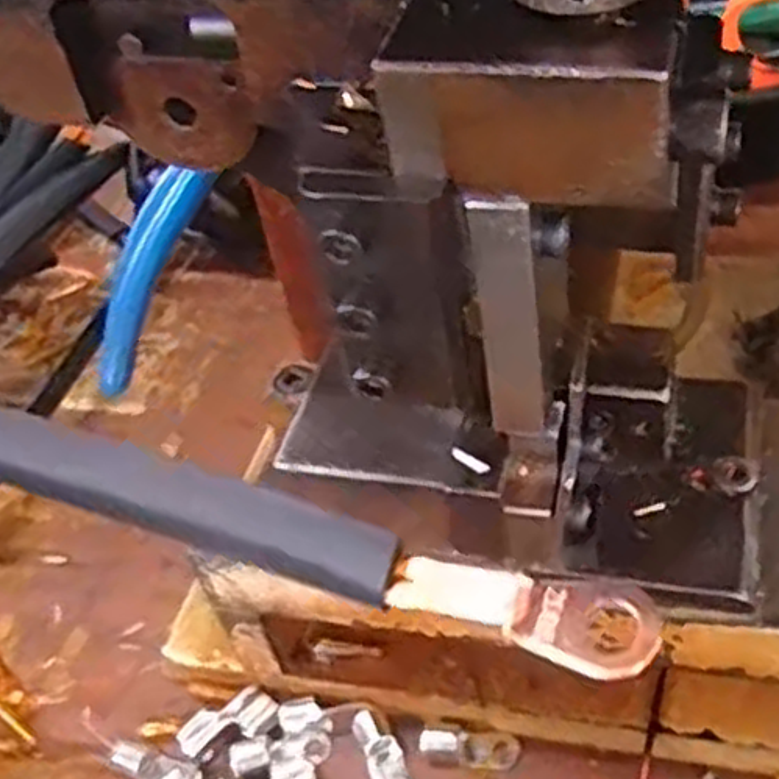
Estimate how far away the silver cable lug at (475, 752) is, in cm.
33.9
